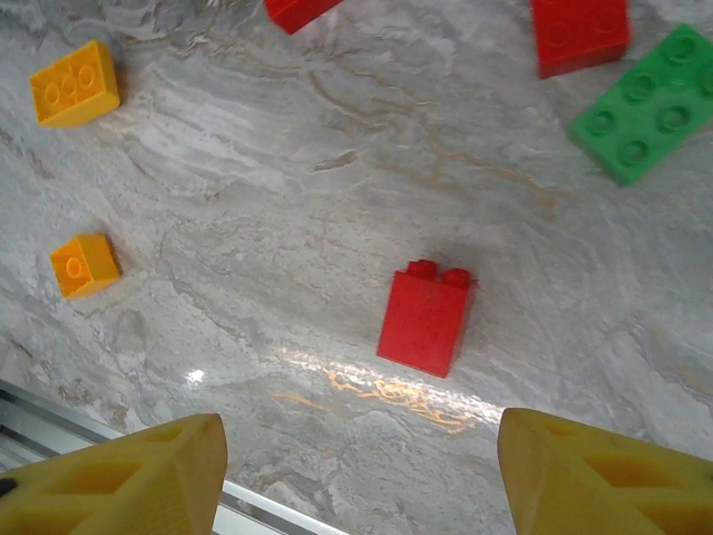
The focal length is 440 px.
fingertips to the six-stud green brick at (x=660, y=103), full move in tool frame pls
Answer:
Right: 4.2 inches, up: 2.3 inches, forward: 3.7 inches.
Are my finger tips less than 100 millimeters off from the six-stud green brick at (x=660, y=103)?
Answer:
No.
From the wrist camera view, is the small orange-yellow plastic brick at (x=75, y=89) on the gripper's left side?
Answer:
Yes.
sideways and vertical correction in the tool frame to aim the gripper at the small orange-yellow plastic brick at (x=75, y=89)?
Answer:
Left: 6.8 inches, up: 2.3 inches.
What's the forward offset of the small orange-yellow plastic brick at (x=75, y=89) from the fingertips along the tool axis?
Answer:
8.5 inches.
